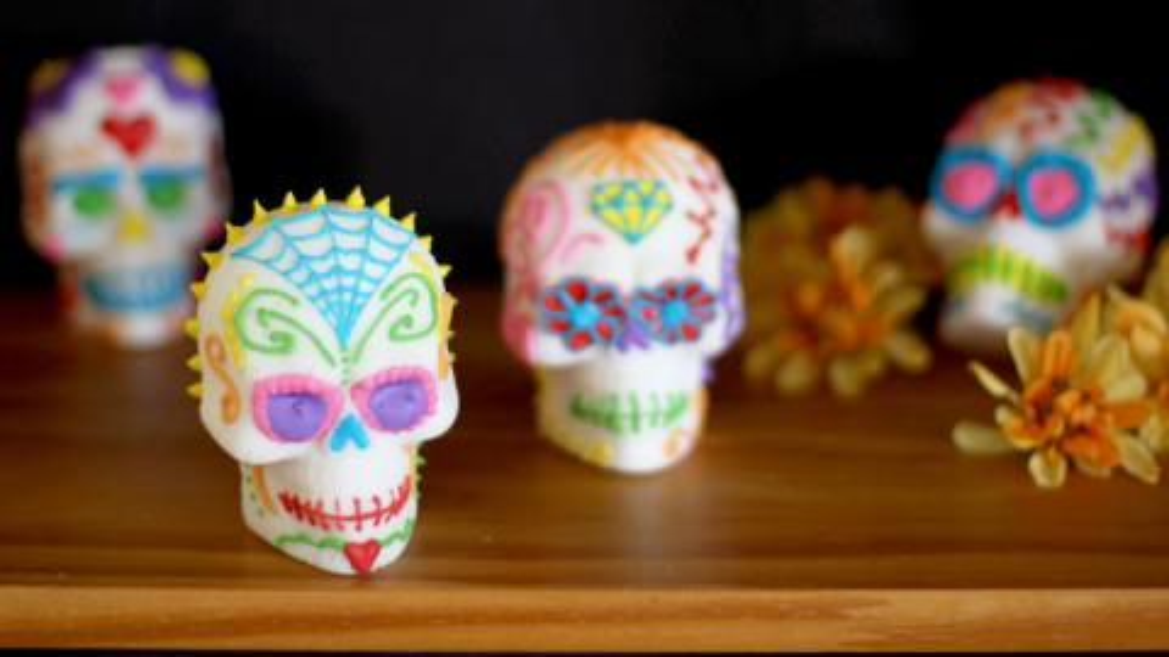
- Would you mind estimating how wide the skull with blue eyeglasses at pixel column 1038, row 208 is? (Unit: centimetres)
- 5.9 cm.
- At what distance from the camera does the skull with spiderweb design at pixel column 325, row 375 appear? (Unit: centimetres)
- 56.6 cm.
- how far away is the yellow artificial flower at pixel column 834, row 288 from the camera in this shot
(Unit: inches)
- 27.0 in.
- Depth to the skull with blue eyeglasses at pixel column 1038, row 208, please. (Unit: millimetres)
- 666 mm.
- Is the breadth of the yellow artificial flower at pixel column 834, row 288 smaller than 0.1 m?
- Yes.
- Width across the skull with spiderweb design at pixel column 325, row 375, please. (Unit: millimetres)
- 58 mm.
